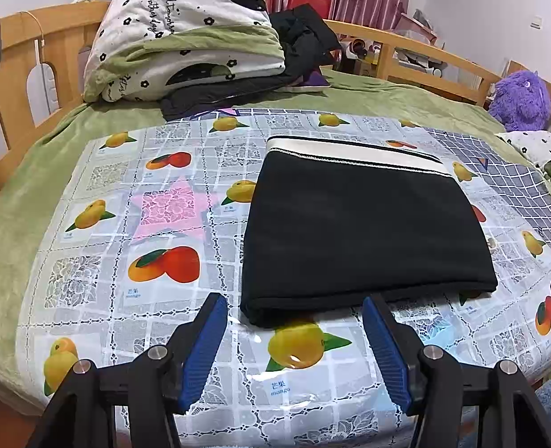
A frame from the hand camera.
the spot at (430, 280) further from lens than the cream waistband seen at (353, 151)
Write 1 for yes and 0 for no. 0
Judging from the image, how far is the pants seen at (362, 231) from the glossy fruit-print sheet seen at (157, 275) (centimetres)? 23.5 centimetres or so.
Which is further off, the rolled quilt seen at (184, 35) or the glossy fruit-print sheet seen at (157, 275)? The rolled quilt is deeper.
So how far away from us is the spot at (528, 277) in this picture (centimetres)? Roughly 29.5 centimetres from the viewpoint.
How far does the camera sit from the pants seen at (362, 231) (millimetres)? The camera is 301 millimetres from the pants seen at (362, 231).
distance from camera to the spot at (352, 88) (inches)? Somewhere near 36.0 inches.
